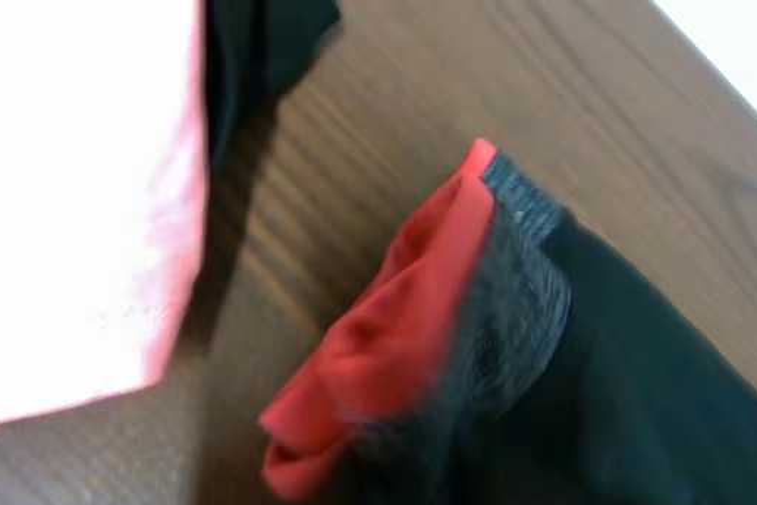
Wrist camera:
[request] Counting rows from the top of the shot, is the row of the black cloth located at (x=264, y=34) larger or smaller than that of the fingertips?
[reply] smaller
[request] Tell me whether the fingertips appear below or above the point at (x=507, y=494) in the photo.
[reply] above
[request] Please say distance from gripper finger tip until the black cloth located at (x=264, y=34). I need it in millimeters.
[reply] 130 mm
